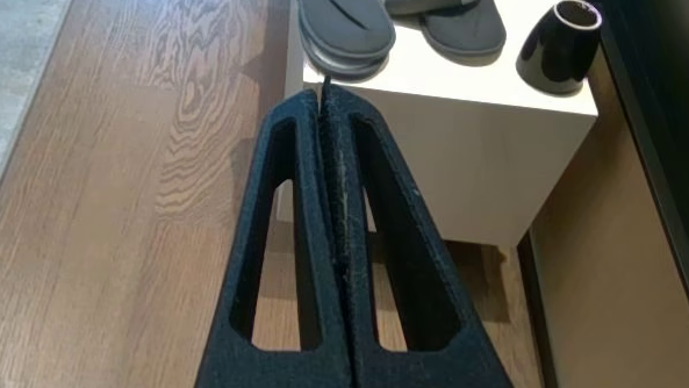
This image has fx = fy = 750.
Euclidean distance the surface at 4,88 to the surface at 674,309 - 115.9 cm.
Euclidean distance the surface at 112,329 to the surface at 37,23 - 73.0 cm.
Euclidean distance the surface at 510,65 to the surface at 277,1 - 78.5 cm.
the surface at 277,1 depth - 165.3 cm.
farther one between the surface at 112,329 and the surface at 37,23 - The surface at 37,23.
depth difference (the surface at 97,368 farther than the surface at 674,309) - 17.3 cm.
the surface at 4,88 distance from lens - 134.5 cm.
